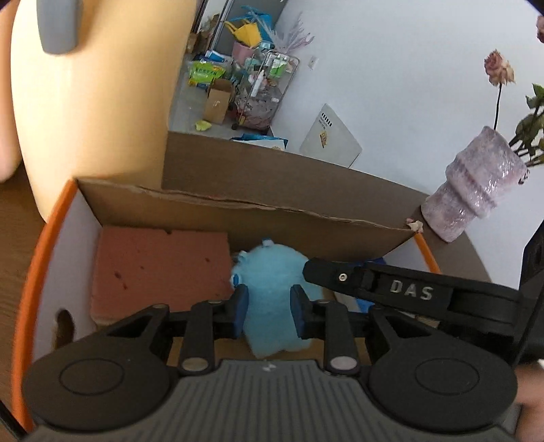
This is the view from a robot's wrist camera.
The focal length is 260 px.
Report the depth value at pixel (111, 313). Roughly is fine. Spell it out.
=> five inches
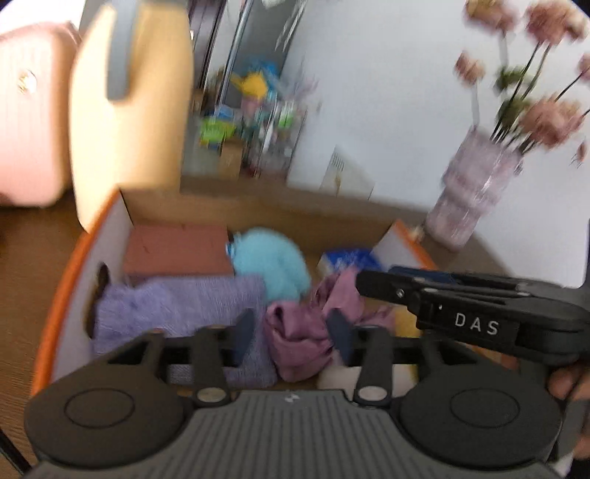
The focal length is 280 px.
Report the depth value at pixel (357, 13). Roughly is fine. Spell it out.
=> forty-six inches
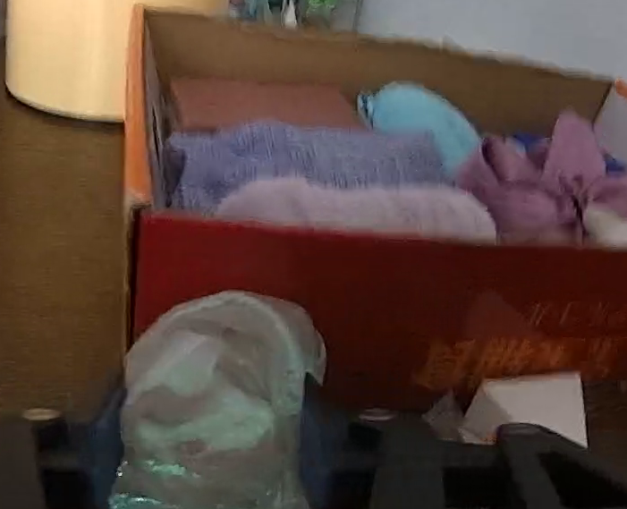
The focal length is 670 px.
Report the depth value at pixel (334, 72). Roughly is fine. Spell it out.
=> fifteen inches
